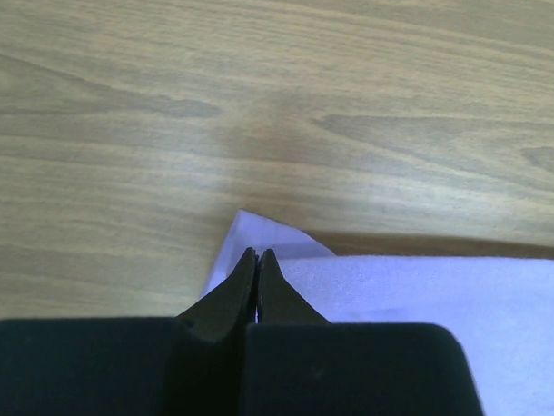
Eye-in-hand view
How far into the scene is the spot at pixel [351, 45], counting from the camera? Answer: The camera is 18.8cm from the spot at pixel [351, 45].
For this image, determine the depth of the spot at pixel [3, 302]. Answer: 19.3cm from the camera.
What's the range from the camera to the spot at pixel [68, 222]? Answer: 19.0cm or so.
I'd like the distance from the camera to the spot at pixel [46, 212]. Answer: It's roughly 18.8cm from the lens.
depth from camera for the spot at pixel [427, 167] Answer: The spot at pixel [427, 167] sits about 20.0cm away.
